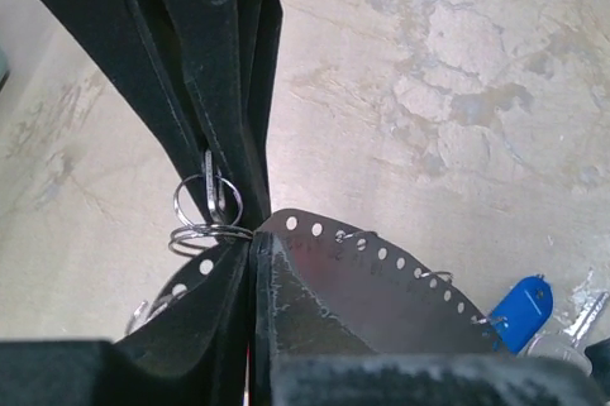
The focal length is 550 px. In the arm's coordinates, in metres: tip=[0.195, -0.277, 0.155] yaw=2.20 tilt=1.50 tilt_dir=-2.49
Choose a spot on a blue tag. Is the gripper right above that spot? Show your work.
Blue tag: at (519, 314)
Going straight down, the gripper lands at: (350, 380)
Gap right in the image ≈ 0.080 m
Gap up in the image ≈ 0.022 m
Image right, in the arm's axes = (cos(yaw), sin(yaw)) = (cos(2.20), sin(2.20)) = (-0.589, 0.808)
Image up, in the arm's axes = (-sin(yaw), cos(yaw)) = (-0.808, -0.589)
Move = gap right × image right + gap up × image up = 0.080 × (-0.589, 0.808) + 0.022 × (-0.808, -0.589) = (-0.065, 0.052) m
Goal = tip + move = (0.195, -0.277) + (-0.065, 0.052) = (0.130, -0.225) m
Length of the move = √((-0.065)² + 0.052²) = 0.083 m
Lined up (within 0.02 m)? 0.083 ≥ 0.02, so no
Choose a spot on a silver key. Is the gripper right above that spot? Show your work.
Silver key: at (561, 344)
Going straight down, the gripper lands at: (350, 380)
Gap right in the image ≈ 0.096 m
Gap up in the image ≈ 0.009 m
Image right, in the arm's axes = (cos(yaw), sin(yaw)) = (cos(2.20), sin(2.20)) = (-0.589, 0.808)
Image up, in the arm's axes = (-sin(yaw), cos(yaw)) = (-0.808, -0.589)
Move = gap right × image right + gap up × image up = 0.096 × (-0.589, 0.808) + 0.009 × (-0.808, -0.589) = (-0.064, 0.072) m
Goal = tip + move = (0.195, -0.277) + (-0.064, 0.072) = (0.131, -0.205) m
Length of the move = √((-0.064)² + 0.072²) = 0.096 m
Lined up (within 0.02 m)? 0.096 ≥ 0.02, so no
